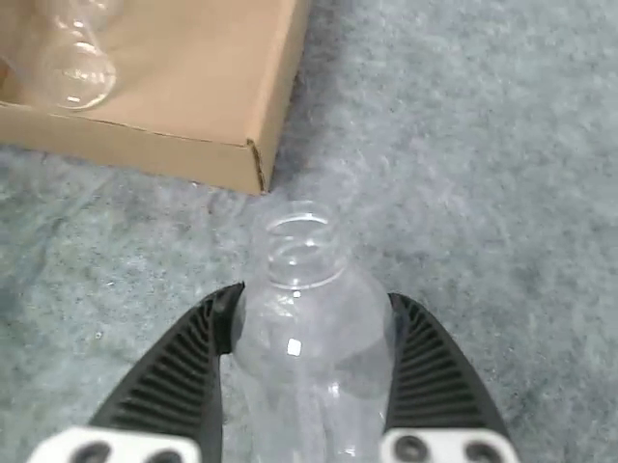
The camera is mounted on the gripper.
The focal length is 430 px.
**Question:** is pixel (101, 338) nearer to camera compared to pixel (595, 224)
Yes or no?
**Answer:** yes

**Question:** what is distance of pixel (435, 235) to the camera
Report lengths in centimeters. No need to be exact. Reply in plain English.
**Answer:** About 23 cm.

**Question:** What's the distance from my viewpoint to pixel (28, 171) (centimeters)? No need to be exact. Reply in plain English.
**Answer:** Pixel (28, 171) sits about 23 cm away.

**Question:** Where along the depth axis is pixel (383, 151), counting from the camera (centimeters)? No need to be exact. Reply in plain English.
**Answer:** Its depth is about 25 cm.

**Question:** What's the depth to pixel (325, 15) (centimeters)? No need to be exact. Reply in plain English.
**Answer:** Pixel (325, 15) sits about 27 cm away.

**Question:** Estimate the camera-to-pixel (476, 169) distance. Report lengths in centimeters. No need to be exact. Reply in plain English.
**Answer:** The camera is 25 cm from pixel (476, 169).

